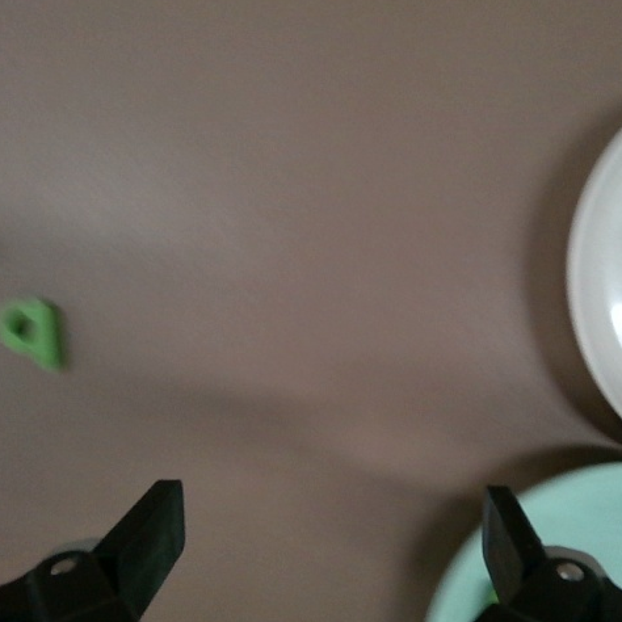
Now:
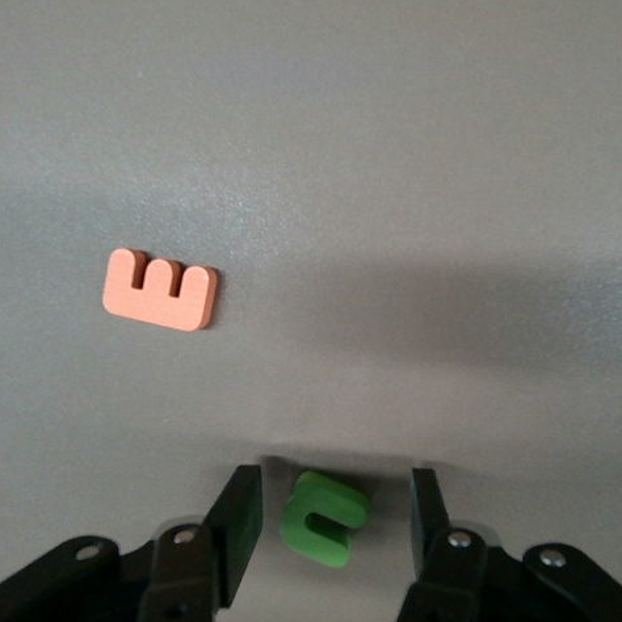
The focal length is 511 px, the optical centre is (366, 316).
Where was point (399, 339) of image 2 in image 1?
[17, 140]
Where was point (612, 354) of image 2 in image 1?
[150, 171]
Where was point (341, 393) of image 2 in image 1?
out of view
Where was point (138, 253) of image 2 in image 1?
out of view
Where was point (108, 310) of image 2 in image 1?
out of view
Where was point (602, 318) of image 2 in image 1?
[147, 147]
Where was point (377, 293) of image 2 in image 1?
[6, 108]
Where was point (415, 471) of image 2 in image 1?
on the gripper
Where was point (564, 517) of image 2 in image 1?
[109, 273]
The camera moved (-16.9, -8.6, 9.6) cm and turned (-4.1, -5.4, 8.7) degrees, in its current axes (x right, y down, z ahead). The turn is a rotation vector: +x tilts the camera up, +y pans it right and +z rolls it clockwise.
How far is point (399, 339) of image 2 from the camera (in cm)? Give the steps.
In image 1: (17, 140)
Lens distortion: small
Corrected for the turn = (17, 140) rotated by (4.1, 5.4, -8.7) degrees = (53, 160)
Shift in x = 53 - 399 = -346 px
Pixels from centre = 53 - 366 = -313 px
Depth = (focal length * move right - pixels from centre * move ahead) / shift = (511 * (-16.9) - (-313) * 9.6) / (-346) = (-8635.9 - (-3004.8)) / (-346) = -5631.1 / (-346) = 16.3 cm
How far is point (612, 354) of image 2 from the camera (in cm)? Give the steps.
In image 1: (150, 171)
Lens distortion: small
Corrected for the turn = (150, 171) rotated by (4.1, 5.4, -8.7) degrees = (179, 167)
Shift in x = 179 - 612 = -433 px
Pixels from centre = 179 - 366 = -187 px
Depth = (focal length * move right - pixels from centre * move ahead) / shift = (511 * (-16.9) - (-187) * 9.6) / (-433) = (-8635.9 - (-1795.2)) / (-433) = -6840.7 / (-433) = 15.8 cm
